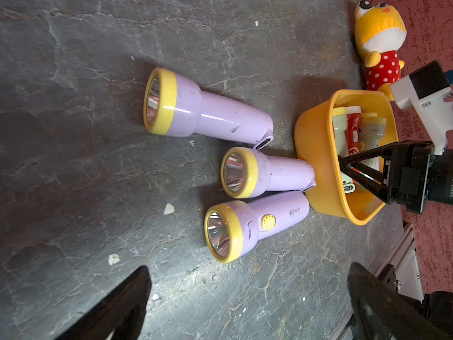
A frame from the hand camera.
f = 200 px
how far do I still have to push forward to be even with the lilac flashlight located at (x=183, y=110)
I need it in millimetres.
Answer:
About 80 mm.
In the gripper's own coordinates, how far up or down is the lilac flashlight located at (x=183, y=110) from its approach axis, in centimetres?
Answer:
Up by 5.4 cm.
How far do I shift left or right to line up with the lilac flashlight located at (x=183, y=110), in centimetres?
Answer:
Left by 4.7 cm.
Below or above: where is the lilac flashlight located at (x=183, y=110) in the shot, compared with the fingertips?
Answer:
Above.
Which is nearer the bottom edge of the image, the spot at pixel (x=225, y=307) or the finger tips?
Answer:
The spot at pixel (x=225, y=307).
